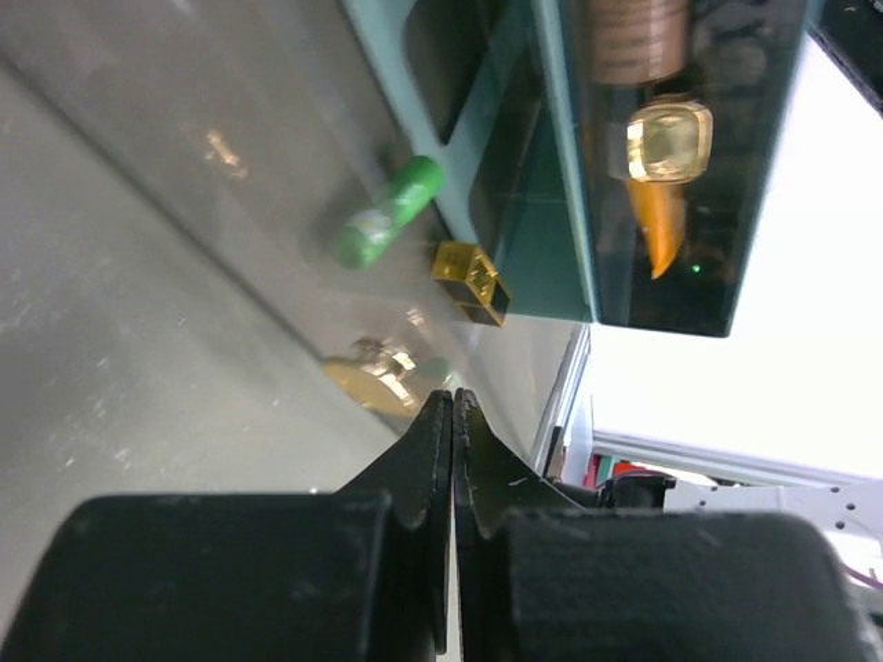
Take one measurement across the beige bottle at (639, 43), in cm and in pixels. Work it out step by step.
Actual span: about 3.4 cm
Edges: (591, 43), (685, 43)
Span in the image = 685 - 591 = 94 px
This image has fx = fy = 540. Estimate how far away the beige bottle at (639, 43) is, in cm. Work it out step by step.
Distance = focal length * actual span / span in the image = 540 * 3.4 / 94 = 19.5 cm
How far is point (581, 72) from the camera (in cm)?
21.1
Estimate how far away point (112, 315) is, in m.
0.14
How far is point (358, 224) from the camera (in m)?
0.24
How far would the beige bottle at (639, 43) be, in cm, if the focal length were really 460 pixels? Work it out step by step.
Distance = focal length * actual span / span in the image = 460 * 3.4 / 94 = 16.6 cm
